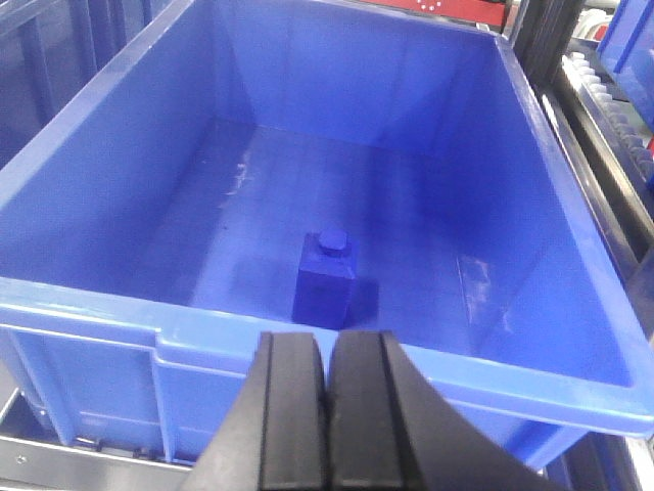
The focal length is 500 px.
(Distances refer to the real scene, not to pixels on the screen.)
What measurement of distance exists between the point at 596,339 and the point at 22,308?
0.933 feet

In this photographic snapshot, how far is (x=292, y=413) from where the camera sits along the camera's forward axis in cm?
8.3

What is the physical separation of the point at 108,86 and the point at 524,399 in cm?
33.1

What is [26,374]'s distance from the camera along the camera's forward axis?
0.280 meters

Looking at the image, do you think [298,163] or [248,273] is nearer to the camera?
[248,273]

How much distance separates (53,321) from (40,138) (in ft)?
0.450

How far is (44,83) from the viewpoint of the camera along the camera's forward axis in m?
0.497

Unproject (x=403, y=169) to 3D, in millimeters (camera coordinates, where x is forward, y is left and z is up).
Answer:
(637, -97, 75)

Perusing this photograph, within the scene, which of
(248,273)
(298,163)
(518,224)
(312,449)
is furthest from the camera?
(298,163)

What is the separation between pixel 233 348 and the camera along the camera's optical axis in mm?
219

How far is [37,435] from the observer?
0.316m

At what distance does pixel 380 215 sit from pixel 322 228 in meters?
0.074

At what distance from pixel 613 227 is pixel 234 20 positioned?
1.671ft

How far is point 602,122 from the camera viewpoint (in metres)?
0.821

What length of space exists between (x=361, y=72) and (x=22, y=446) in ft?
1.628

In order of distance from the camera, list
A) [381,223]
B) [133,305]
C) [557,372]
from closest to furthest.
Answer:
[133,305]
[557,372]
[381,223]

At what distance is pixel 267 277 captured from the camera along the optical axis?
46.3cm

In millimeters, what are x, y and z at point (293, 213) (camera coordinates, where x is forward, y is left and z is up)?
(540, 36, 16)

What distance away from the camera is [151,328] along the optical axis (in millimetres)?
221

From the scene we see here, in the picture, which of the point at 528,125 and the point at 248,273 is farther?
the point at 248,273

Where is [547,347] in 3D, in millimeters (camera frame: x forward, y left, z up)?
(320, -140, -76)

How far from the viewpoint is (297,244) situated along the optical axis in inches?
19.81

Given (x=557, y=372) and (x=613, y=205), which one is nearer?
(x=557, y=372)
